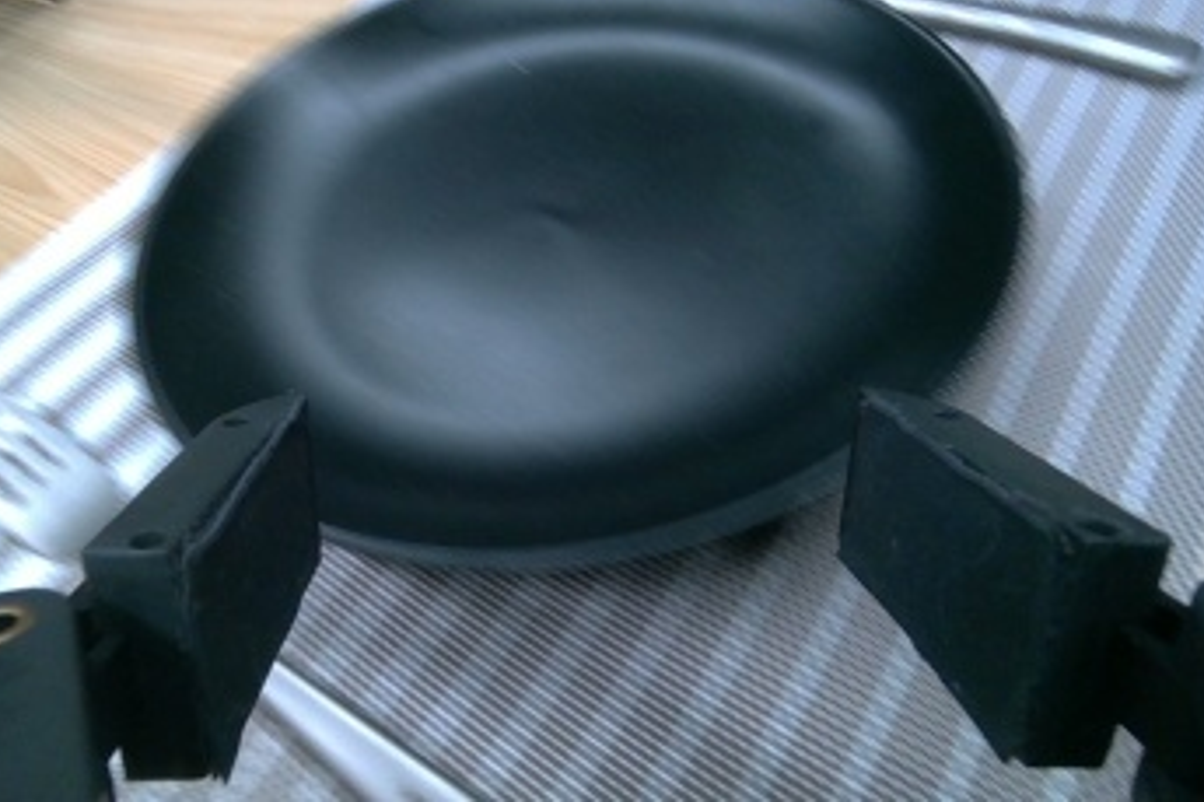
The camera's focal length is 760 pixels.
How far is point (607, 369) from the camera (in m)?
0.185
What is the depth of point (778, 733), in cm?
13.6
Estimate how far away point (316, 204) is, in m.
0.225
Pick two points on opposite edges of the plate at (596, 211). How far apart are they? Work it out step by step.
Physical size ≈ 20.4 cm
Edge pixels: (141, 264), (1009, 264)
Apparent size = 1009 - 141 = 868 px
